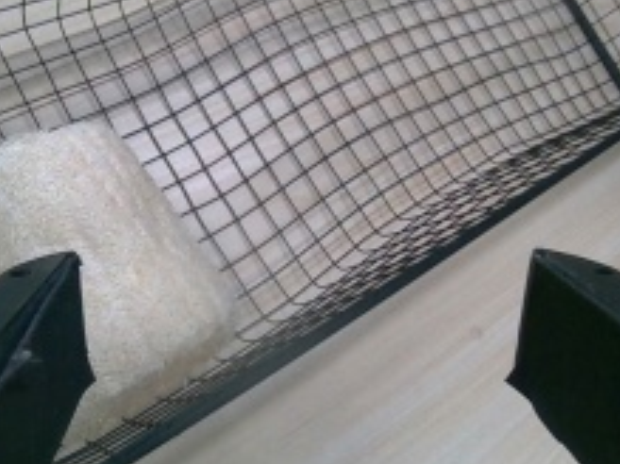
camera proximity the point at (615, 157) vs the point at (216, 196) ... the point at (216, 196)
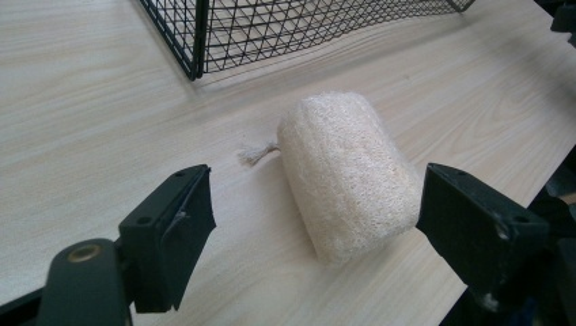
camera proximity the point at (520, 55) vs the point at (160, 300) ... the point at (160, 300)
